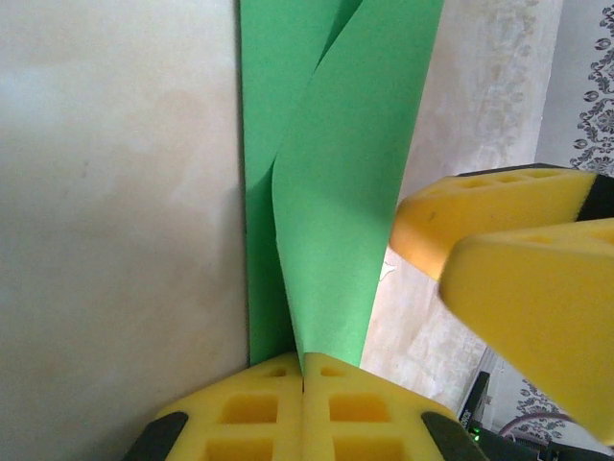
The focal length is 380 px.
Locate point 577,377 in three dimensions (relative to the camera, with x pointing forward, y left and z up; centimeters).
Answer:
(6.3, -4.6, -2.4)

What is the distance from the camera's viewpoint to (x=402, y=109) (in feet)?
0.34

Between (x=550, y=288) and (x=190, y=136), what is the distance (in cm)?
6.6

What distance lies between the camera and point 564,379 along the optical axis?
0.06 meters

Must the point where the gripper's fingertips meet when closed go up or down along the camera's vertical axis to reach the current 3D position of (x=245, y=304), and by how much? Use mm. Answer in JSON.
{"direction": "up", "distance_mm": 19}

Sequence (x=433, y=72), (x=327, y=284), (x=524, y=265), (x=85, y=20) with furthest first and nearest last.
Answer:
1. (x=433, y=72)
2. (x=327, y=284)
3. (x=524, y=265)
4. (x=85, y=20)

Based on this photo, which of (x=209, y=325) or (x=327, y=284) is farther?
(x=327, y=284)

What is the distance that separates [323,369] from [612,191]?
10.5 cm

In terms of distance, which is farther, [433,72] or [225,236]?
[433,72]

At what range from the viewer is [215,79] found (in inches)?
2.50

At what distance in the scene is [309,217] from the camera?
0.09 m

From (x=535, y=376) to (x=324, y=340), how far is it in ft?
0.16

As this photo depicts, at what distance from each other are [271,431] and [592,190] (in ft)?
0.38

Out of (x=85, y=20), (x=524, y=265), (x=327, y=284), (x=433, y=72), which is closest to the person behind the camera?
(x=85, y=20)

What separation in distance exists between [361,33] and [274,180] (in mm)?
42

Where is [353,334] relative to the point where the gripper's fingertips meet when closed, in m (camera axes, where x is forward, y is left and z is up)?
(0.014, -0.014, 0.006)

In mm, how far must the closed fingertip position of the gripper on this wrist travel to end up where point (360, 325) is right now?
23

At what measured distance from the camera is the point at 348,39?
0.09 metres

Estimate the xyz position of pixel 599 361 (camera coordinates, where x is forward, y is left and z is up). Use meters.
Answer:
(0.060, -0.048, -0.021)

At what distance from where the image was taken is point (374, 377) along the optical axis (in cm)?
7.7

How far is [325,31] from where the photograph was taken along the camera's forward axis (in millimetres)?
80

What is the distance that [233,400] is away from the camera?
0.231ft

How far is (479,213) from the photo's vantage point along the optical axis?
0.11m

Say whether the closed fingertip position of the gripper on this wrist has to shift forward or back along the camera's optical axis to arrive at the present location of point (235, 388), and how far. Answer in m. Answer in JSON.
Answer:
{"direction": "back", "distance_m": 0.022}

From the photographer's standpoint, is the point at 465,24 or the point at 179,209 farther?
the point at 465,24

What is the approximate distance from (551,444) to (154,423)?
407 millimetres

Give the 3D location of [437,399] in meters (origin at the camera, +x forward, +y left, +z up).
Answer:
(0.265, -0.097, -0.117)
